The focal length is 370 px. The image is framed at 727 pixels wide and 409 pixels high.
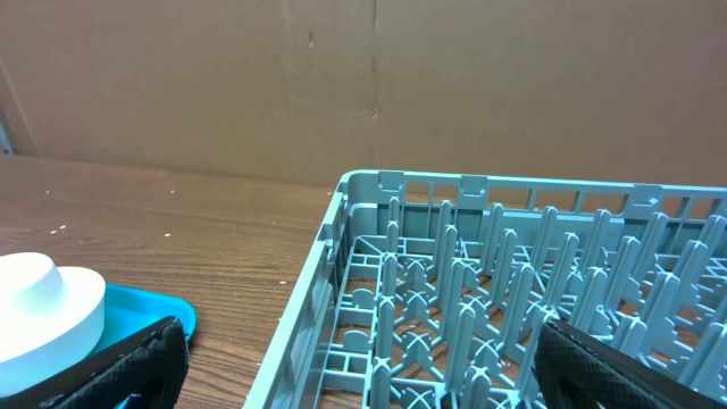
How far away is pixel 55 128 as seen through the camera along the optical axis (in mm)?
787

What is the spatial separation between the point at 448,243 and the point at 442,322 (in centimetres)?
7.1

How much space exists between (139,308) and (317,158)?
37.3cm

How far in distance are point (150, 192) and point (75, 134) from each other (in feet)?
1.004

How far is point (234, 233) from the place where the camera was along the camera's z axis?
50.8 cm

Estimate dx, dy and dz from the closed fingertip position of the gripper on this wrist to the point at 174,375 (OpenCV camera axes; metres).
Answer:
(-0.045, 0.007, -0.005)

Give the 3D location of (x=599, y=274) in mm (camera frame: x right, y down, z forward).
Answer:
(179, 53, 273)

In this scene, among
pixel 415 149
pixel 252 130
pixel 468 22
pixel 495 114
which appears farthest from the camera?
pixel 252 130

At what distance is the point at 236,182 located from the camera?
26.60 inches

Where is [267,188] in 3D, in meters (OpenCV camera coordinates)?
(-0.164, -0.027, 0.653)

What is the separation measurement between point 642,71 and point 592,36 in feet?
0.261

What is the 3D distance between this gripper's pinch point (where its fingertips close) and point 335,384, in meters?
0.216

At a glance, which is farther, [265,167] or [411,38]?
[265,167]

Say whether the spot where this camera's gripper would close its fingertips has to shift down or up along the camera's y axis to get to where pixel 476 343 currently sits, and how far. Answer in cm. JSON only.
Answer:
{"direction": "down", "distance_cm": 7.7}

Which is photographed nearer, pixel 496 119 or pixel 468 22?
pixel 468 22

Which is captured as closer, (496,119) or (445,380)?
(445,380)

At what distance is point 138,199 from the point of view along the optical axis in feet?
1.997

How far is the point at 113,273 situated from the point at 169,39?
41.5 cm

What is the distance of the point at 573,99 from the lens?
0.509 meters

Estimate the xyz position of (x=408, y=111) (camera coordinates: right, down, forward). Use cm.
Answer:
(7.5, -14.2, 57.4)

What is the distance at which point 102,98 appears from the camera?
717mm

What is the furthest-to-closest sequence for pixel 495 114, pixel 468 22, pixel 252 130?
pixel 252 130 → pixel 495 114 → pixel 468 22

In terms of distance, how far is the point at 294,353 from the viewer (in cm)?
21.5

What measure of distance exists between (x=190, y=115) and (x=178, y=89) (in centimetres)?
4.8

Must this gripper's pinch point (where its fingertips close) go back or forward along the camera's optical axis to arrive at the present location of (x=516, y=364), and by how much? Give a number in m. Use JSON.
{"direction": "forward", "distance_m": 0.207}

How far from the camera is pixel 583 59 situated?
1.597 ft

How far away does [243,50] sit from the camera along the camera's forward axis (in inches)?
23.56
